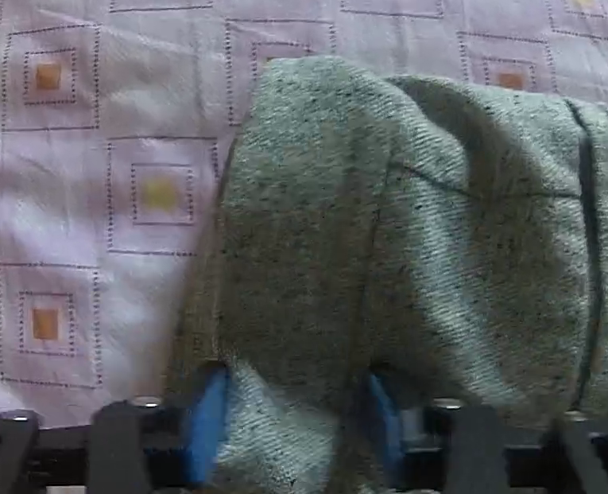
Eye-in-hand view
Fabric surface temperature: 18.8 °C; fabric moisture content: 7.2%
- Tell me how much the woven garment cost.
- Can't tell from the photo.
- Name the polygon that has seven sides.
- A heptagon
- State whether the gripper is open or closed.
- The gripper is open.
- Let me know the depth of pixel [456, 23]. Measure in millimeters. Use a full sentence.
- From the look of it, pixel [456, 23] is 199 millimetres from the camera.
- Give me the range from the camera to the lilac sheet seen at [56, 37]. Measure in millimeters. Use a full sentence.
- From the viewpoint of this photo, the lilac sheet seen at [56, 37] is 190 millimetres away.
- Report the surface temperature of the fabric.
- 18.8 °C
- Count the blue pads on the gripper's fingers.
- There are two blue pads.
